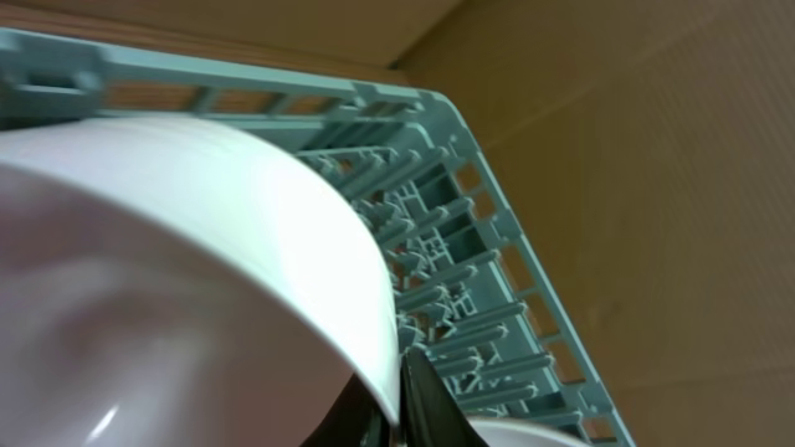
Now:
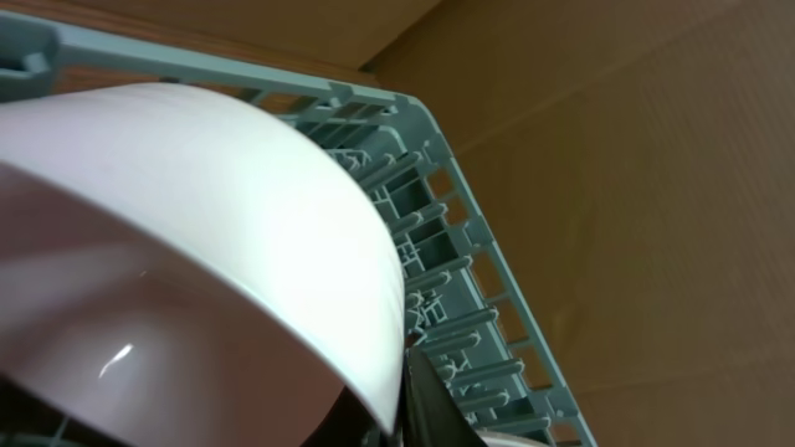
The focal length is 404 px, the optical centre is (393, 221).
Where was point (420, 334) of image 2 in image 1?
[449, 327]
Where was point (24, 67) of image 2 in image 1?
[74, 84]
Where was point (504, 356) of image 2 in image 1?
[535, 350]
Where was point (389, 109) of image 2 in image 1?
[414, 106]
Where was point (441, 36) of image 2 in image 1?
[468, 30]
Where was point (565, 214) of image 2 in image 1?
[599, 206]
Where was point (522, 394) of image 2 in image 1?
[554, 388]
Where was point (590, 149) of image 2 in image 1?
[624, 139]
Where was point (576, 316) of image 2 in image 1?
[613, 310]
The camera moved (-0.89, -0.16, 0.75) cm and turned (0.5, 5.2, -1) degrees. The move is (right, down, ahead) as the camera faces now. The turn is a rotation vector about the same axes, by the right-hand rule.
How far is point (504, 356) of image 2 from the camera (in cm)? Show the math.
Same point in image 1: (535, 350)
Lens distortion: small
Corrected for the turn = (535, 350) rotated by (-0.5, -5.2, 1) degrees = (493, 352)
Disparity in x = 493 - 504 = -11 px
Pixels from centre = 493 - 393 = 100 px
Depth = (focal length * move right - pixels from centre * move ahead) / disparity = (404 * (-0.89) - 100 * 0.75) / (-11) = (-359.56 - 75) / (-11) = -434.56 / (-11) = 39.5 cm
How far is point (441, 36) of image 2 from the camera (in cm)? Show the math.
Same point in image 1: (468, 30)
Lens distortion: small
Corrected for the turn = (468, 30) rotated by (-0.5, -5.2, 1) degrees = (434, 38)
Disparity in x = 434 - 441 = -7 px, too small to triangulate
Depth ~ 53.1 cm
